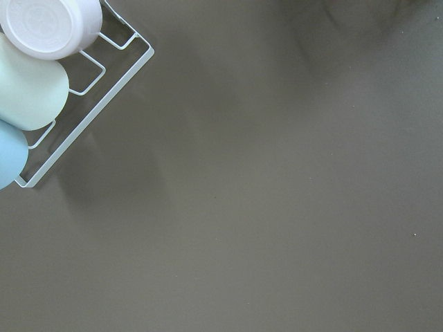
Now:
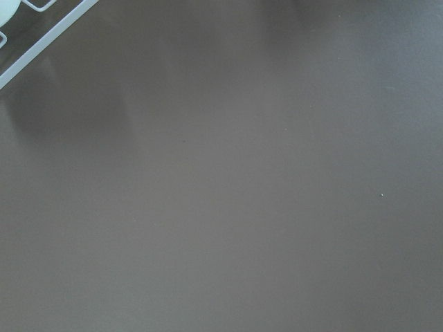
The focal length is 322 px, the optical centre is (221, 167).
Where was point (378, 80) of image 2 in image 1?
[396, 122]
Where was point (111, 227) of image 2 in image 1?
[154, 283]
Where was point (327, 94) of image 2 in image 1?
[347, 141]
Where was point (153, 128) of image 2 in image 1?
[186, 187]
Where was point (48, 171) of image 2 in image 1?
[96, 234]
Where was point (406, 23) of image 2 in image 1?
[417, 66]
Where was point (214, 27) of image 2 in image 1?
[234, 91]
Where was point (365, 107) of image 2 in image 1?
[386, 150]
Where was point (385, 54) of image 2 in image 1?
[399, 97]
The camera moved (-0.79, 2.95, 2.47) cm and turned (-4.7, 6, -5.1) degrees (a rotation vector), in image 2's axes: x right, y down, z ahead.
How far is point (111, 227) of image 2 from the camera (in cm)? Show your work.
Same point in image 1: (154, 283)
Lens distortion: small
Corrected for the turn = (154, 283) rotated by (4.7, -6, 5.1) degrees = (111, 249)
Shift in y = 249 - 227 = 22 px
Pixels from centre = 249 - 167 = 82 px
Depth = (focal length * move down - pixels from centre * move ahead) / shift = (322 * 2.95 - 82 * 2.47) / 22 = (949.9 - 202.54) / 22 = 747.36 / 22 = 34.0 cm
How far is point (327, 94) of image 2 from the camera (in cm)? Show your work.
Same point in image 1: (347, 141)
Lens distortion: small
Corrected for the turn = (347, 141) rotated by (4.7, -6, 5.1) degrees = (313, 125)
Shift in y = 125 - 94 = 31 px
Pixels from centre = 125 - 167 = -42 px
Depth = (focal length * move down - pixels from centre * move ahead) / shift = (322 * 2.95 - (-42) * 2.47) / 31 = (949.9 - (-103.74)) / 31 = 1053.64 / 31 = 34.0 cm
